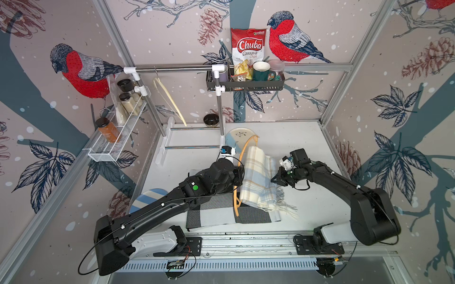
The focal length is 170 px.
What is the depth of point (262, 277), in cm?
68.1
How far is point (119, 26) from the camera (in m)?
0.803
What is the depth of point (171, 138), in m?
1.156
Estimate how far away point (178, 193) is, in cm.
48.4
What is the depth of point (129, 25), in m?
0.799
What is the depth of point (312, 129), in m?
1.201
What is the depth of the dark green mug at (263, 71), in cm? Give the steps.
Edges: (252, 71), (274, 71)
True size ~ 11.0 cm
Size in pixels = 274 - 252 = 22 px
Distance from the camera = focal length * true size / size in pixels = 170 * 11.0 / 22 = 85.0 cm
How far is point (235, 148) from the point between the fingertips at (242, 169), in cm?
11.4
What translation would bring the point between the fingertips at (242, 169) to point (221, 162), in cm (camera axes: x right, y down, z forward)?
-7.7, -5.6, -19.2
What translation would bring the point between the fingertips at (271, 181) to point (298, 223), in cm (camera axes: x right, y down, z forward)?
11.9, 18.5, -5.4
